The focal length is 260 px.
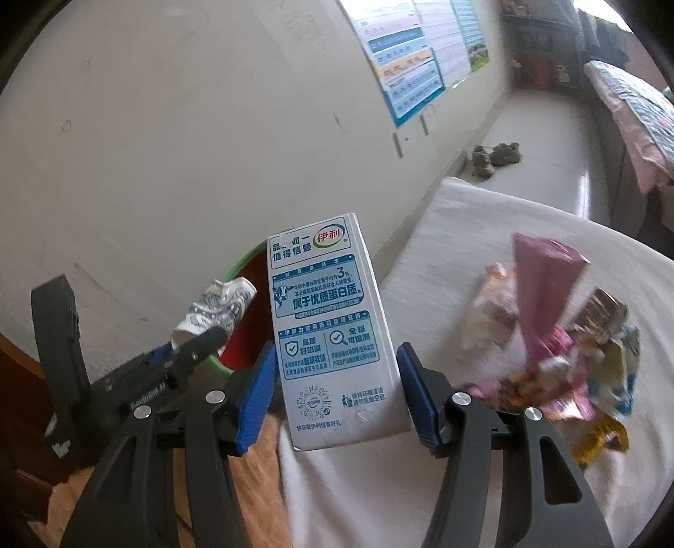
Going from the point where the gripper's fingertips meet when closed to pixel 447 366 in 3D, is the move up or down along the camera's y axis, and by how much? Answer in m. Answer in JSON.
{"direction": "down", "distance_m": 0.043}

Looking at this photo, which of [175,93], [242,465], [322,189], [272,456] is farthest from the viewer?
[322,189]

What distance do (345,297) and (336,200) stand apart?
1.778ft

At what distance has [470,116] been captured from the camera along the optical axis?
918mm

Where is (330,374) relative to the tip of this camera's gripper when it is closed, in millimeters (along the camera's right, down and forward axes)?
(-4, 0, -27)

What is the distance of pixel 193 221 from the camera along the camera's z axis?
0.40 meters

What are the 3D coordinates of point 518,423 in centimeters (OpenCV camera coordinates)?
(6.0, 4.6, 6.1)

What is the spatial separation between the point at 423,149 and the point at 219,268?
0.74 meters

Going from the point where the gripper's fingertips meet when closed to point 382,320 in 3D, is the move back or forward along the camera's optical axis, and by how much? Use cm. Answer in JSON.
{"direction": "back", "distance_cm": 2.2}

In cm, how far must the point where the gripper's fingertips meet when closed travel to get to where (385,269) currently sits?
75.7

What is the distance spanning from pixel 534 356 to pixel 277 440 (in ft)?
0.87

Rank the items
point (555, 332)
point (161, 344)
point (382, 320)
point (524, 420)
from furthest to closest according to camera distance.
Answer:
point (161, 344) → point (555, 332) → point (382, 320) → point (524, 420)

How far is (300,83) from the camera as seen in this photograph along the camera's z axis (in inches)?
16.12

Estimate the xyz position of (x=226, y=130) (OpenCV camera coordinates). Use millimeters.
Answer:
(-198, -273, 367)

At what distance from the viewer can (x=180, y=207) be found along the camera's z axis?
1.227 ft

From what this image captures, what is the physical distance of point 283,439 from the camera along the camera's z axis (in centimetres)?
24.2

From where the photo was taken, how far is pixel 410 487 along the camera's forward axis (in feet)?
0.57

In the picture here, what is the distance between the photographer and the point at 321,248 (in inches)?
4.95

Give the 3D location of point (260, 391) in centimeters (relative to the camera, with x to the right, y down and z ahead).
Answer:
(-2.9, 4.0, 8.8)

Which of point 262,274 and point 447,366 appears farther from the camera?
point 262,274

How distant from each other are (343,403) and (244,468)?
182mm

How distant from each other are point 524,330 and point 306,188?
497mm

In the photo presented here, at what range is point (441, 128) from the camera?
31.29 inches

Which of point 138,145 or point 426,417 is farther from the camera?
point 138,145

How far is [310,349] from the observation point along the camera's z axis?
0.353ft

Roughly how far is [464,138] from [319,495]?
1.29 m

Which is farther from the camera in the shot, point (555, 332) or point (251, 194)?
point (251, 194)
